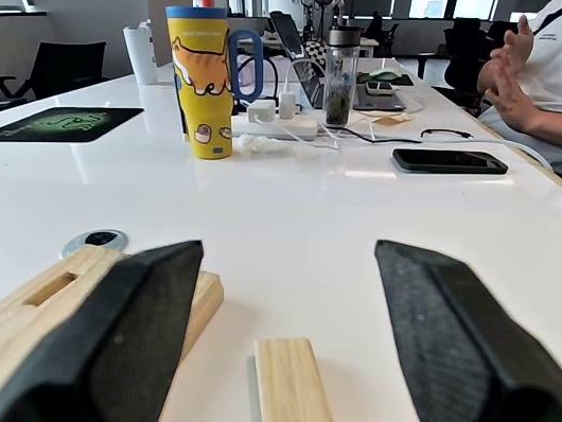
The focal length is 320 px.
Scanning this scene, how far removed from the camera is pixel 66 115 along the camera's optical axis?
2.633 ft

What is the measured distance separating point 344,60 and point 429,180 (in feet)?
1.04

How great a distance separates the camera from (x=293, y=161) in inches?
21.08

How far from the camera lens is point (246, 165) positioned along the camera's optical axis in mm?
523

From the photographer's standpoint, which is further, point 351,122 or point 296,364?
point 351,122

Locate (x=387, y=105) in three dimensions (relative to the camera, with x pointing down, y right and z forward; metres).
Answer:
(-0.280, 0.285, 0.892)

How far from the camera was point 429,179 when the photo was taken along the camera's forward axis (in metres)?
0.48

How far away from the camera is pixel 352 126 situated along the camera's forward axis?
2.365 ft

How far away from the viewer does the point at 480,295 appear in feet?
0.20

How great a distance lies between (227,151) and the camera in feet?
1.81

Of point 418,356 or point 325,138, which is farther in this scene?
point 325,138

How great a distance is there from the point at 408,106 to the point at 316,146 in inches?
17.80

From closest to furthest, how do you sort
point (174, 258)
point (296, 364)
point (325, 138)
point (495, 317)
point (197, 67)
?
point (495, 317) < point (174, 258) < point (296, 364) < point (197, 67) < point (325, 138)

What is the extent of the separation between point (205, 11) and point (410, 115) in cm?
58.6

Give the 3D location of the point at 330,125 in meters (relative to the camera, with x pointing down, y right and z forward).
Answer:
(-0.183, 0.107, 0.715)

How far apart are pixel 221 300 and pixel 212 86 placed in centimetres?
35.3

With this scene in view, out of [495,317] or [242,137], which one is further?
[242,137]

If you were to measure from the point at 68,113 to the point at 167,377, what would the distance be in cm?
93.3

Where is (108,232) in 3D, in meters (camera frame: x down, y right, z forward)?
(0.024, -0.185, 0.344)

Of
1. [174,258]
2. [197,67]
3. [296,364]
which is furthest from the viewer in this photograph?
[197,67]

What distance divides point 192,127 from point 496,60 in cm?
84.0

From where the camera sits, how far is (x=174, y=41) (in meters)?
0.47

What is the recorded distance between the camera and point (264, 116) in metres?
0.64
